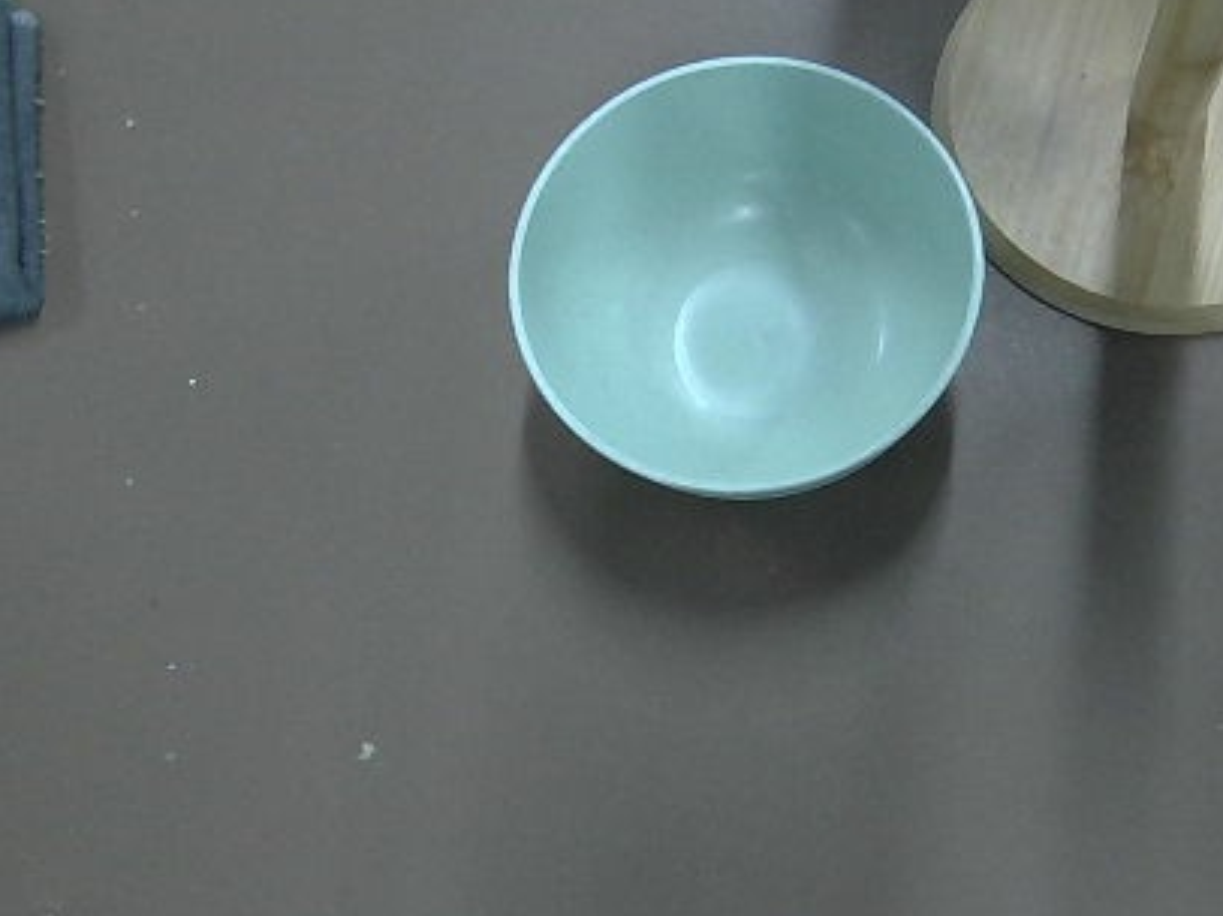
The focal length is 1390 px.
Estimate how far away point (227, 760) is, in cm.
42.0
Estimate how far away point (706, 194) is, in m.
0.431
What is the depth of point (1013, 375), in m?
0.436
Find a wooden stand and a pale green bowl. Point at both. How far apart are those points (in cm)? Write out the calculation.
Wooden stand: pixel (1173, 106), depth ≈ 42.2 cm
Pale green bowl: pixel (745, 290), depth ≈ 43.7 cm
Gap in the image plane ≈ 14.1 cm
Depth gap = 43.7 - 42.2 = 1.5 cm
Straight-line distance = sqrt(gap in the image plane^2 + depth gap^2) = sqrt(14.1^2 + 1.5^2) = 14.2 cm
